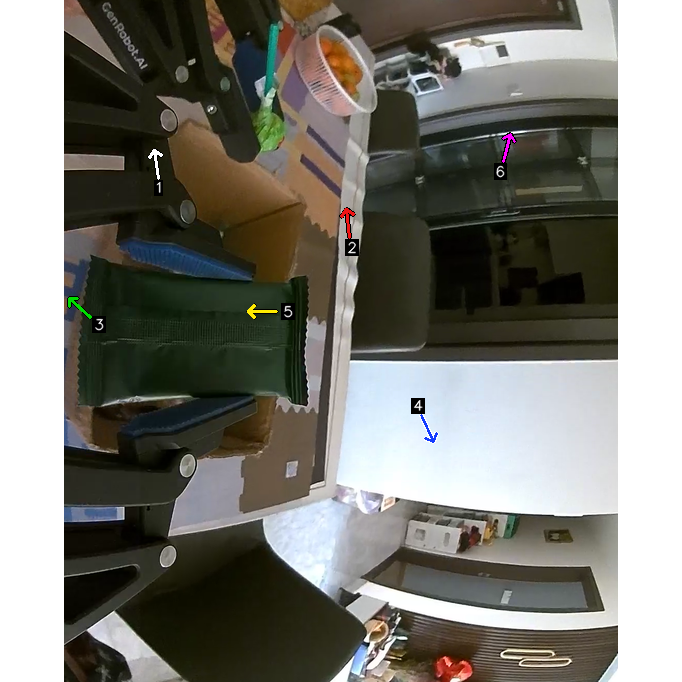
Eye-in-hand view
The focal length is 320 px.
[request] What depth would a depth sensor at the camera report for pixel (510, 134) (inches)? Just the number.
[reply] 56.0
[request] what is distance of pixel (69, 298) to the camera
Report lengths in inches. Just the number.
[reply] 8.6
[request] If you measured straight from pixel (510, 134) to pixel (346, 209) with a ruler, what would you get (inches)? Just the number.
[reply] 62.6
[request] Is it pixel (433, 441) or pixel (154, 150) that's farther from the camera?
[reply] pixel (433, 441)
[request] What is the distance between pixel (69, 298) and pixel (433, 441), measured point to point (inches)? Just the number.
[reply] 50.4
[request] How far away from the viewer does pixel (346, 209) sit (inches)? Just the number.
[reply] 25.3
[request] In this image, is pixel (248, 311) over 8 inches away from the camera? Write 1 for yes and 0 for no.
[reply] 0
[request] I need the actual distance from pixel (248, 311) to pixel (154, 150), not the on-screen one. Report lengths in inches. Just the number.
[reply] 2.7
